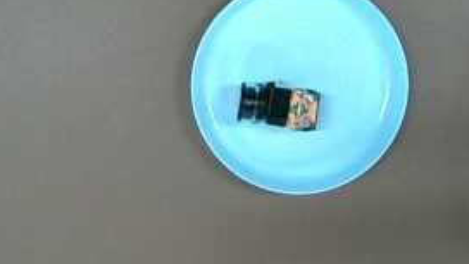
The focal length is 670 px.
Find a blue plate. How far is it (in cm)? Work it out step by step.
Location: (307, 33)
Endpoints: (192, 86), (407, 86)
Apparent size = 407 - 192 = 215 px
Physical size: about 18.5 cm
Distance = focal length * physical size / apparent size = 670 * 18.5 / 215 = 57.7 cm
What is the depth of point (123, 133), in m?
0.59
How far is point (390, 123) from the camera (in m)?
0.58
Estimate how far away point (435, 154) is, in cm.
59.6
